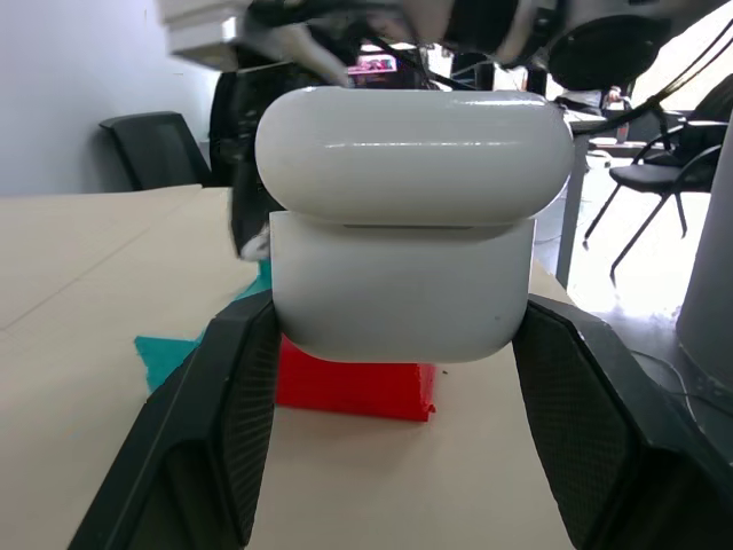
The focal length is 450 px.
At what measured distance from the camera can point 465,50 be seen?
0.291 metres

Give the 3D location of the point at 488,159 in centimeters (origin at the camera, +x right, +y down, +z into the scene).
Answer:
(1.9, -1.9, 7.1)

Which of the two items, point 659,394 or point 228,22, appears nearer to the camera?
point 659,394

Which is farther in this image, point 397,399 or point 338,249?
point 397,399

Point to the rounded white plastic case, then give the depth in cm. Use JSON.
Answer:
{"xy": [410, 217], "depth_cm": 7.6}

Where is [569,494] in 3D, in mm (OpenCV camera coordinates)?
(32, 34, 70)

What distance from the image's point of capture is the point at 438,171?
71mm

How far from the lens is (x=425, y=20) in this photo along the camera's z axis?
0.259 meters

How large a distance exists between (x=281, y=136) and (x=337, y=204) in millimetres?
14

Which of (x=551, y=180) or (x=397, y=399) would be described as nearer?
(x=551, y=180)

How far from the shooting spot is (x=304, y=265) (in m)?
0.083

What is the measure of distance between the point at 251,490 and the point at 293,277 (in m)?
0.036

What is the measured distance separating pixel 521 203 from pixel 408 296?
0.083ft

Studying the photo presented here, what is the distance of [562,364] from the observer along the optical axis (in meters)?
0.074

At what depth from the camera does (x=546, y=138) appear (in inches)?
2.82

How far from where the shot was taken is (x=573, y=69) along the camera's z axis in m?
0.281

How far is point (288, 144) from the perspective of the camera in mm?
73

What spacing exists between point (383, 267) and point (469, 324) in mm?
19
